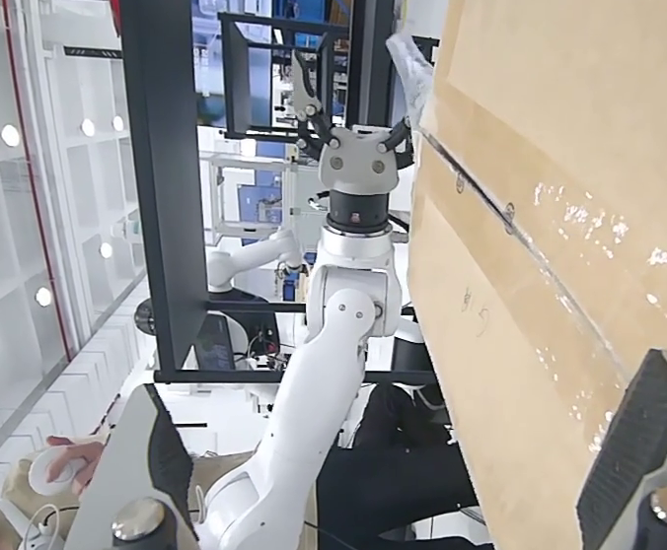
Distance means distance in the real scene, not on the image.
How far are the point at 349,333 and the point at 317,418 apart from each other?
97 mm

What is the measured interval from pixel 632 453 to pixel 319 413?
1.494 ft

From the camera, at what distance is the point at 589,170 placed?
146mm

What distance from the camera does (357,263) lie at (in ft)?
1.63

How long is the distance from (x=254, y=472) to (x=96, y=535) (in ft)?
1.60

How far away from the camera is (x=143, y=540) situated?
2.82 inches

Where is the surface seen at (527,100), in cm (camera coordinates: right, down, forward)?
(7.8, -7.1, 19.1)

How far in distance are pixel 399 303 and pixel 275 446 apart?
204 mm

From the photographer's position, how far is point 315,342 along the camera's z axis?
1.683 feet

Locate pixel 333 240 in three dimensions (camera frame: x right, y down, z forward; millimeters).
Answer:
(0, -31, 496)

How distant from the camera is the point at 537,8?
187 millimetres

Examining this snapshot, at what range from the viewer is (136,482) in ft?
0.28

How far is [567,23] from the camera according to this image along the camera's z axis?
0.17 m

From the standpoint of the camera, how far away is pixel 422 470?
862 millimetres

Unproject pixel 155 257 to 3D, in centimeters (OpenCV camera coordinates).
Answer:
(-26.2, -2.0, 77.1)

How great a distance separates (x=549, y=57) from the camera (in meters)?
0.18

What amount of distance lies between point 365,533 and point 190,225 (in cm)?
64.0
